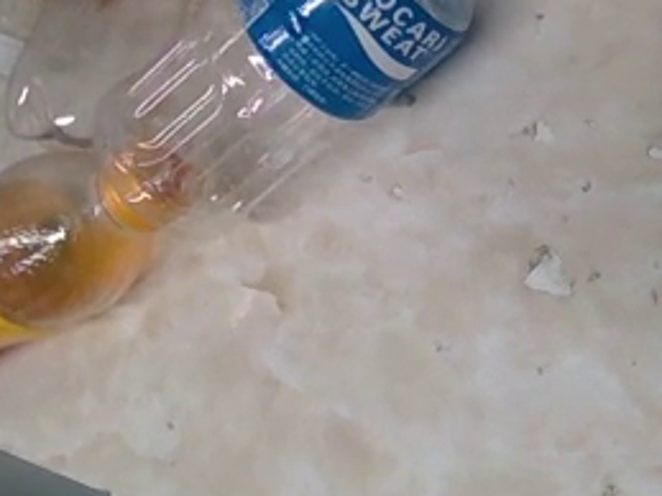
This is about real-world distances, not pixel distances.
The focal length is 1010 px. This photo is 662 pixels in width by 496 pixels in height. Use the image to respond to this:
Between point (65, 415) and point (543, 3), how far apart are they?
251 mm

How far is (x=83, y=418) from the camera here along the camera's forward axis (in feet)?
1.359

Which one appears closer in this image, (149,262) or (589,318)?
(589,318)

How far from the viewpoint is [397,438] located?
31.0 cm

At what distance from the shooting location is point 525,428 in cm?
28.1

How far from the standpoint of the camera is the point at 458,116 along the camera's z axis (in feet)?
1.038

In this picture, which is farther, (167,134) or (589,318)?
(167,134)

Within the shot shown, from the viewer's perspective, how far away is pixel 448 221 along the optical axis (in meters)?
0.312

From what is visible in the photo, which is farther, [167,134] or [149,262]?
[149,262]

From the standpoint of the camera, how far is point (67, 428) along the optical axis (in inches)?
16.49

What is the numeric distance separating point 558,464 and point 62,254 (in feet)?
0.636

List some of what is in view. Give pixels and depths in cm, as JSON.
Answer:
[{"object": "blue-labelled bottle", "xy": [354, 6], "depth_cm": 28.1}]

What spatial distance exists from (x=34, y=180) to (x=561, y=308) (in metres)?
0.203

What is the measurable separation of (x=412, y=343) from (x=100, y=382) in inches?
5.99

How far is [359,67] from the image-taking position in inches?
11.48

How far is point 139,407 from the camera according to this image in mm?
393

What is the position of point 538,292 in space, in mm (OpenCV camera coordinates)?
(59, 13, 286)

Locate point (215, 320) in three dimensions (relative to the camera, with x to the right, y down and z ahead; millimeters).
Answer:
(-40, 25, 373)
